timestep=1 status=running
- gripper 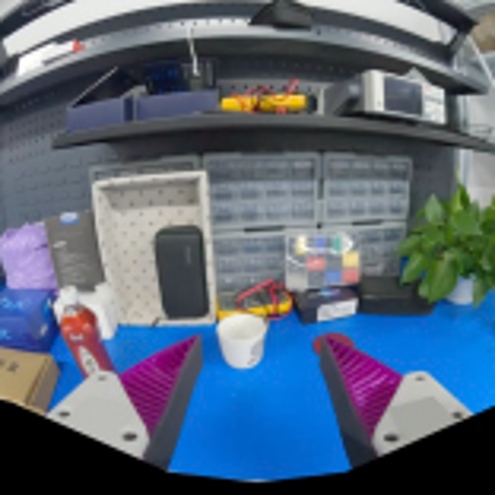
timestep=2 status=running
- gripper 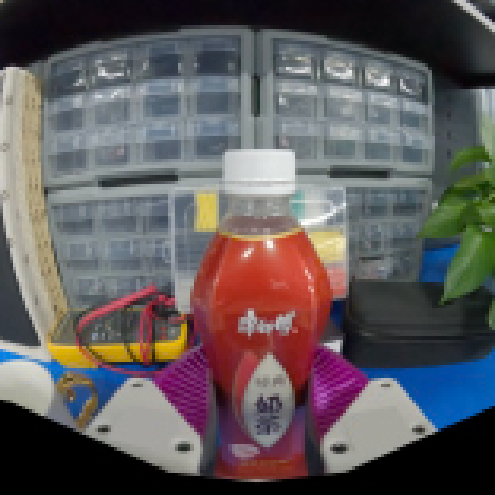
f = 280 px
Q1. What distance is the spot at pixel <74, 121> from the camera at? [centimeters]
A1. That's 26.4 centimetres.

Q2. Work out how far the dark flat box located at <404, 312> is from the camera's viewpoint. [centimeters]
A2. I'd estimate 24.9 centimetres.

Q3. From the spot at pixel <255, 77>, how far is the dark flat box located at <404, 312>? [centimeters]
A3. Approximately 31.2 centimetres.

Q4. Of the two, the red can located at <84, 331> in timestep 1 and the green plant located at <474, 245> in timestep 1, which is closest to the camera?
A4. the red can

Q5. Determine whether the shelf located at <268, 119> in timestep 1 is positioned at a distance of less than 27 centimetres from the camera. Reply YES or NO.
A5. NO

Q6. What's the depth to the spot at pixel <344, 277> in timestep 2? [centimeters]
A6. Its depth is about 30.7 centimetres.

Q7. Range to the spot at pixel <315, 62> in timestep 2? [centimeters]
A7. Depth: 28.1 centimetres.

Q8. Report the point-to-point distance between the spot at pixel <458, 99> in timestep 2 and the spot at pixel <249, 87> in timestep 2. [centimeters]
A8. About 60.3 centimetres apart.

